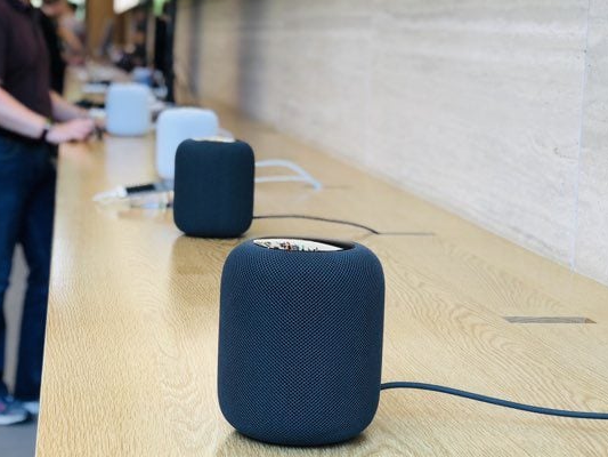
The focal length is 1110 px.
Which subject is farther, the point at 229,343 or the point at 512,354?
the point at 512,354

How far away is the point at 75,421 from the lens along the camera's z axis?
919 mm

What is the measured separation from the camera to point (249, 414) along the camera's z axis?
872 mm

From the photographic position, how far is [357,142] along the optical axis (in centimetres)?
297

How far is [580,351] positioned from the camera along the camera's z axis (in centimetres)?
122

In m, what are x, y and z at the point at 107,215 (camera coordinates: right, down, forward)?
(-0.35, -0.02, 1.97)

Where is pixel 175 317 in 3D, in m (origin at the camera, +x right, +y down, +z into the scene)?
(-0.15, 0.10, 1.27)

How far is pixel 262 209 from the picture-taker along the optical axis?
2.08m

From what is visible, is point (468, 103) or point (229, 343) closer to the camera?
point (229, 343)

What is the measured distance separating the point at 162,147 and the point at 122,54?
20.8 ft

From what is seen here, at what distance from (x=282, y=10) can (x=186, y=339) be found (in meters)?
3.07

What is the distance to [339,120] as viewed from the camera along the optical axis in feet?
10.5

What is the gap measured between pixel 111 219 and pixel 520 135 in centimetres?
71

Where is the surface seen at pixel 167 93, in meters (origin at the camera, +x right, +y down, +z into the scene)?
(-0.58, -0.57, 4.70)

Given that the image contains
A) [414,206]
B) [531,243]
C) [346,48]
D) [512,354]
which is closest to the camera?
[512,354]

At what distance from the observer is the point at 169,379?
41.0 inches

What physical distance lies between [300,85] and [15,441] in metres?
1.61

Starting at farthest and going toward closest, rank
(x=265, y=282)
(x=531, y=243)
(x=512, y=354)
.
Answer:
(x=531, y=243) → (x=512, y=354) → (x=265, y=282)

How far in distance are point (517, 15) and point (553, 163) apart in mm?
290

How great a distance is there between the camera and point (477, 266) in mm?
1675

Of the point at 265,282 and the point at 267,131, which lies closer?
the point at 265,282

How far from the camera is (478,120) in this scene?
6.78ft

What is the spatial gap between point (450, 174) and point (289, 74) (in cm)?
182
